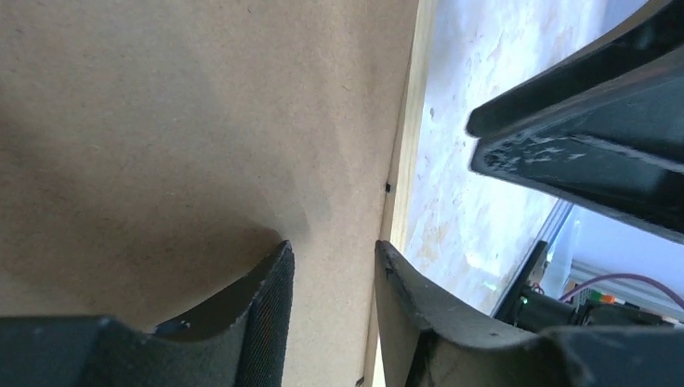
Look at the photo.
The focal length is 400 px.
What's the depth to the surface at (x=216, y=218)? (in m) Estimated at 0.127 m.
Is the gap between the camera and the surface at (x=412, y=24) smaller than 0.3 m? yes
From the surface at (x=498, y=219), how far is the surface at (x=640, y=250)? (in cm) 48.2 cm
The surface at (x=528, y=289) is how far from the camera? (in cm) It's 49.8 cm away.
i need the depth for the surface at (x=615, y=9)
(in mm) Depth: 481 mm.
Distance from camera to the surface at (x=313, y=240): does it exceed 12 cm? yes
